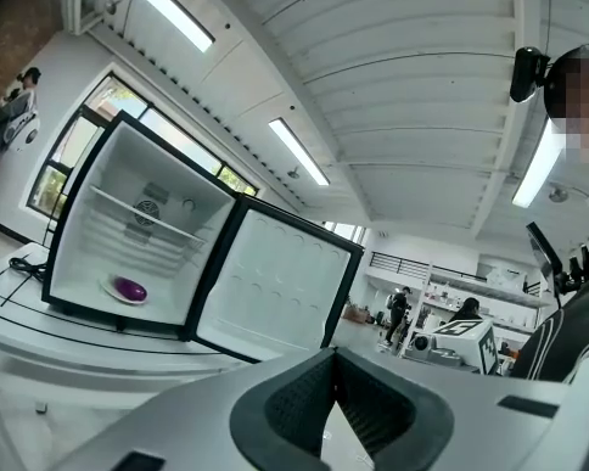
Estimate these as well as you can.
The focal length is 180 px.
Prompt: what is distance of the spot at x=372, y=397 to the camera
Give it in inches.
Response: 2.3 inches.

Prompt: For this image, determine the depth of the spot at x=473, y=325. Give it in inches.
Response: 5.4 inches.

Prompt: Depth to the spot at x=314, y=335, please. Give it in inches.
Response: 19.0 inches.

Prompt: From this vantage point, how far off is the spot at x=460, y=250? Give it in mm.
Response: 2643 millimetres.

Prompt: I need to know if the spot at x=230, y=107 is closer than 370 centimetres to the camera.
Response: Yes.

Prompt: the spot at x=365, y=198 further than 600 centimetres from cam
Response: No.

